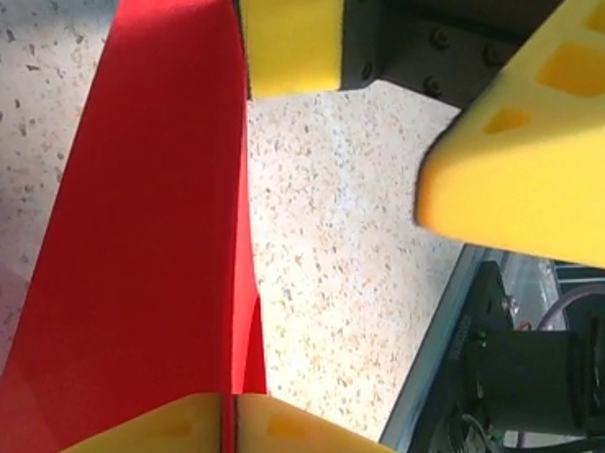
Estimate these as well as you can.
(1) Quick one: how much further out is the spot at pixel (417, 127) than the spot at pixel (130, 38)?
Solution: 0.320 m
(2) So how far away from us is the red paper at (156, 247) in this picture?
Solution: 0.099 m
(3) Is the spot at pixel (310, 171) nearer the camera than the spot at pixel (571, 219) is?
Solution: No
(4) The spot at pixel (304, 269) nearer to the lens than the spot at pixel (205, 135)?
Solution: No
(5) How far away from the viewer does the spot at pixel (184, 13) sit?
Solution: 0.103 m
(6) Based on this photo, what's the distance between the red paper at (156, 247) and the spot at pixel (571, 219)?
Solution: 0.065 m
